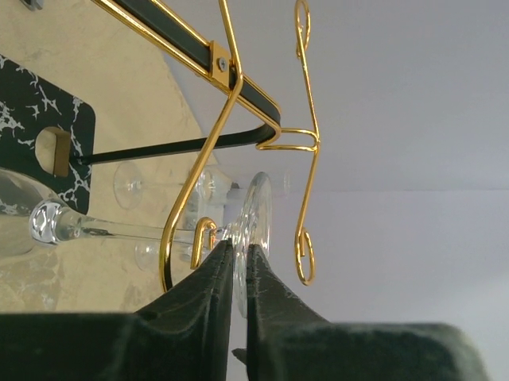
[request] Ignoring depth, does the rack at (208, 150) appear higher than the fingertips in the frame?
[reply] yes
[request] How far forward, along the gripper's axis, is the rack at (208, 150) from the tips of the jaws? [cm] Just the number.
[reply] 3.7
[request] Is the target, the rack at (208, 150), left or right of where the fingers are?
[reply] left
